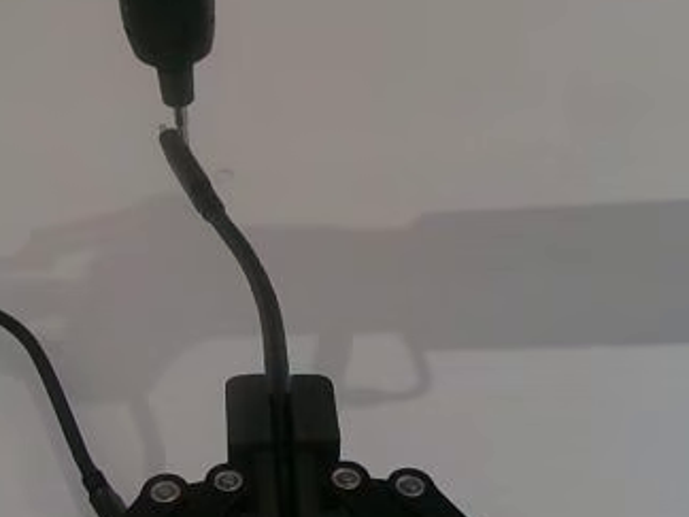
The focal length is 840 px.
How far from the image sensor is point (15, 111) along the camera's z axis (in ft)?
1.241

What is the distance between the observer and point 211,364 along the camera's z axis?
10.62 inches

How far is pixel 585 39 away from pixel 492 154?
98 millimetres

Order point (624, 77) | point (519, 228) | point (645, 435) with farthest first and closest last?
point (624, 77) > point (519, 228) > point (645, 435)

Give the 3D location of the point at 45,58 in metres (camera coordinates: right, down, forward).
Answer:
(-0.150, -0.100, 0.411)

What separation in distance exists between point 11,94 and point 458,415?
267 mm

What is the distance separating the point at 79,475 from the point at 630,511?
157 millimetres

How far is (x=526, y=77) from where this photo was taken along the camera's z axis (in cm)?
37.0

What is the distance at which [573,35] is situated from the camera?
1.300 feet

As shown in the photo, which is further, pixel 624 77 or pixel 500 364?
pixel 624 77

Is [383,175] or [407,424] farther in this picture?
[383,175]

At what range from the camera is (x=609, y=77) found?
14.63 inches

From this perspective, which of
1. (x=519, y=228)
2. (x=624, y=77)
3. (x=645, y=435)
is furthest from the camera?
(x=624, y=77)

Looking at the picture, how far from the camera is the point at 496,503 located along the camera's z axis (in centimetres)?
23.3

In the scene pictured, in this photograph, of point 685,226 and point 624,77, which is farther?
point 624,77

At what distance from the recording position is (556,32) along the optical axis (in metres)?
0.397

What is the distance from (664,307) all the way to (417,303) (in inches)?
3.05

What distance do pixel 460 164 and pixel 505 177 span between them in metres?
0.018

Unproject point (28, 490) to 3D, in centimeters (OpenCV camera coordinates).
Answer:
(-9.5, 7.0, 23.9)

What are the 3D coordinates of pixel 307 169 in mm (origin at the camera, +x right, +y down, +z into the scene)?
(-15, -35, 334)

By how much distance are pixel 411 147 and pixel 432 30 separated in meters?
0.087

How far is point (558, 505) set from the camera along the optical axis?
233 millimetres

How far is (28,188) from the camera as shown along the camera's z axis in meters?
0.339
